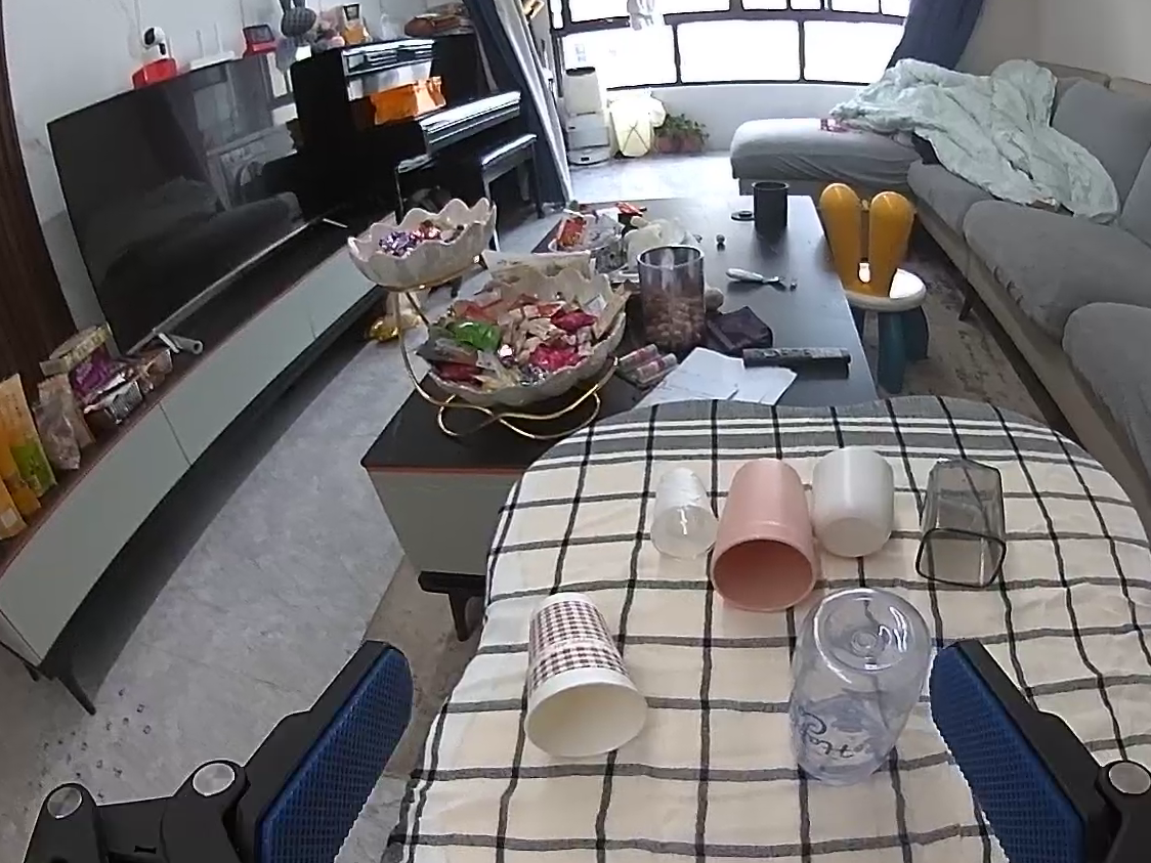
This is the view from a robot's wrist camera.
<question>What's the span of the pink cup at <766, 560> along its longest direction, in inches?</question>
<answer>about 4.6 in</answer>
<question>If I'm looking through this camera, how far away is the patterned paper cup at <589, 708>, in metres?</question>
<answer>about 0.344 m</answer>
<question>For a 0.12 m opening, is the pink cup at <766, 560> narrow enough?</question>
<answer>yes</answer>
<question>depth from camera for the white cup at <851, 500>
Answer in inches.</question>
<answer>about 17.9 in</answer>
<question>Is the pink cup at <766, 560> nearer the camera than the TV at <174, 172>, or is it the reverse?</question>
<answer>the pink cup</answer>
